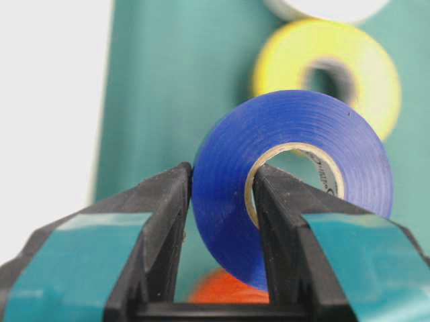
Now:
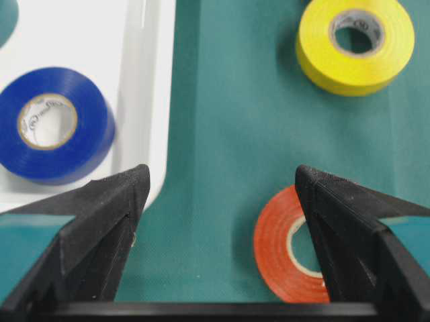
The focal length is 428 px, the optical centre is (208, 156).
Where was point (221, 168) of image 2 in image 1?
hidden
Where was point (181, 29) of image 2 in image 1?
[118, 43]
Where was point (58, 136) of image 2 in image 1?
out of view
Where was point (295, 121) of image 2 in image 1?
hidden
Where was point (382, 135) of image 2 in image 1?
hidden
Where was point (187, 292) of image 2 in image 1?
out of view
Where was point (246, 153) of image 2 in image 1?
hidden
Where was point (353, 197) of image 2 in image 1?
on the gripper
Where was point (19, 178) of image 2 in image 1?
out of view
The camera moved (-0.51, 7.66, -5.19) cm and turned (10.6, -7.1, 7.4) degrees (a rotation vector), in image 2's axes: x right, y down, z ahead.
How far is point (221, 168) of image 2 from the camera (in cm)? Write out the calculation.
Same point in image 1: hidden, so can't triangulate
Estimated depth ≈ 27.3 cm
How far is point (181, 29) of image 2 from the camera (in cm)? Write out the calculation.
Same point in image 1: (118, 43)
Lens distortion: small
With the camera's turn undone = (118, 43) rotated by (-10.6, 7.1, -7.4) degrees = (166, 134)
Parallax in y = 134 - 29 = 105 px
Pixels from centre = 134 - 156 = -22 px
Depth = (focal length · move down - pixels from centre · move ahead) / parallax = (428 · 7.66 - (-22) · (-5.19)) / 105 = (3278.48 - 114.18) / 105 = 3164.3 / 105 = 30.1 cm
